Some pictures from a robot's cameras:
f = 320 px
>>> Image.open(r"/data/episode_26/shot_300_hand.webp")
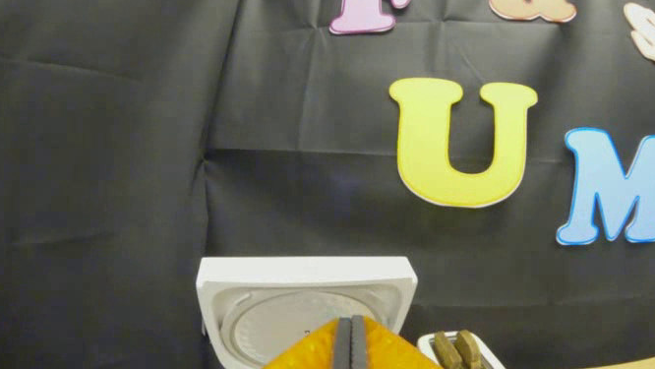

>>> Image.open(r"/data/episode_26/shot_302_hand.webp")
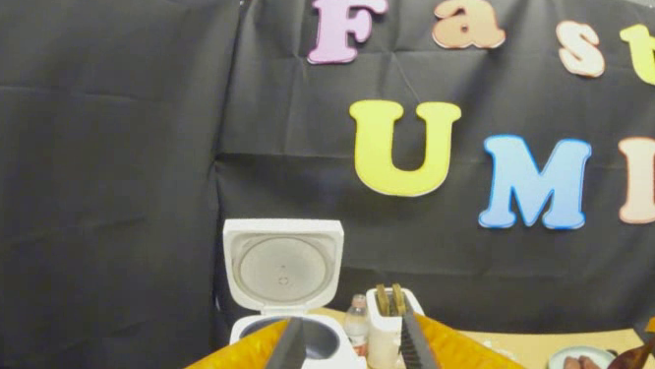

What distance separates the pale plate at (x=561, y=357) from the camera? 21.7 inches.
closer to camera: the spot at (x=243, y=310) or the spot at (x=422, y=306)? The spot at (x=422, y=306).
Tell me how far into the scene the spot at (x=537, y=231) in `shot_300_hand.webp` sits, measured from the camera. 24.4 inches.
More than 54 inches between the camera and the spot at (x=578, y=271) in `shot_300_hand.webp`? No.
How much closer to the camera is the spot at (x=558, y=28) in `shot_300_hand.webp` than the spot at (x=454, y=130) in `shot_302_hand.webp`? 13.9 inches.
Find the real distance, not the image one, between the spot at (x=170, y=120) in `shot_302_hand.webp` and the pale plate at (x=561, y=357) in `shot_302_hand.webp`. 59.0 inches.
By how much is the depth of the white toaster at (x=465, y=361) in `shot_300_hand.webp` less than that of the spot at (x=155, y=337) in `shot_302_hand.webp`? 16.9 inches.
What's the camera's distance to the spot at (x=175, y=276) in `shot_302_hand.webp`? 38.9 inches.
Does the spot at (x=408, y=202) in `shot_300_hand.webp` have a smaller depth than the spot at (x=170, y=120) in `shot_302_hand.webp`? Yes.
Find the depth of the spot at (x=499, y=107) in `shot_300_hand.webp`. 25.4 inches.
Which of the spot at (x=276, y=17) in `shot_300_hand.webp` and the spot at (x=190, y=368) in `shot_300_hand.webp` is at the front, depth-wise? The spot at (x=190, y=368) in `shot_300_hand.webp`.
